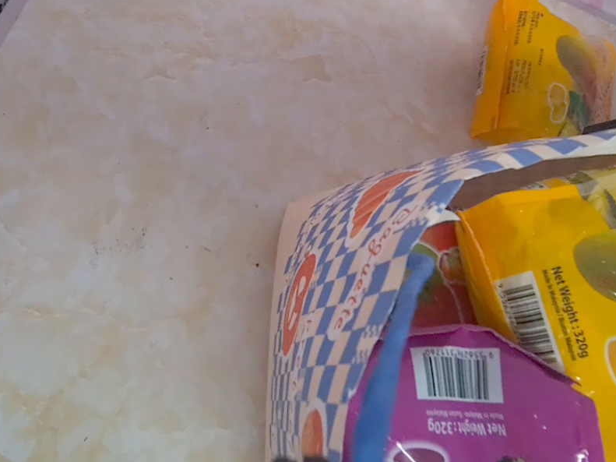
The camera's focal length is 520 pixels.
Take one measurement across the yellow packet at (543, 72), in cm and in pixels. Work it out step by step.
Actual size ≈ 13.6 cm
Endpoints: (482, 64), (613, 83)
Apparent size = √((613 − 482)² + (83 − 64)²) = 132 px
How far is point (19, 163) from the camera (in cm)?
42.1
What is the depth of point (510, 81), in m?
0.486
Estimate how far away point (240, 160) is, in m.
0.467
